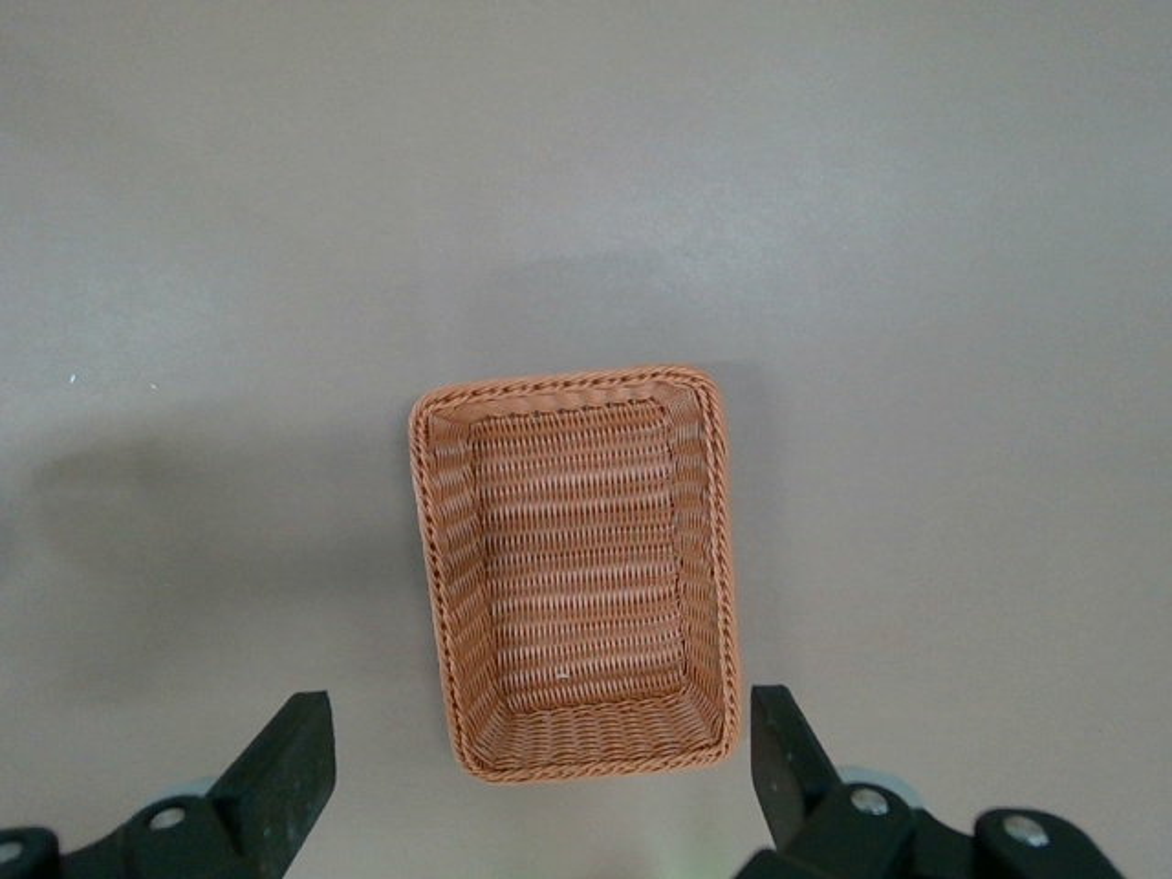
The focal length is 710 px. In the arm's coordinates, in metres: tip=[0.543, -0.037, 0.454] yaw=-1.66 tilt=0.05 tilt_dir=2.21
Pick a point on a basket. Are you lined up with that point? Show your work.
Basket: pixel (572, 493)
Going straight down, the gripper lands at: (593, 434)
Offset right in the picture ≈ -0.019 m
Offset up in the picture ≈ -0.051 m
Picture right, in the arm's axes = (cos(yaw), sin(yaw)) = (cos(-1.66), sin(-1.66)) = (-0.089, -0.996)
Picture up, in the arm's axes = (-sin(yaw), cos(yaw)) = (0.996, -0.089)
Move = offset right · picture right + offset up · picture up = -0.019 · (-0.089, -0.996) + (-0.051) · (0.996, -0.089) = (-0.049, 0.023) m
Target = tip + move = (0.543, -0.037) + (-0.049, 0.023) = (0.494, -0.014) m
Distance to move = √((-0.049)² + 0.023²) = 0.054 m
Lined up (within 0.02 m)? 0.054 ≥ 0.02, so no
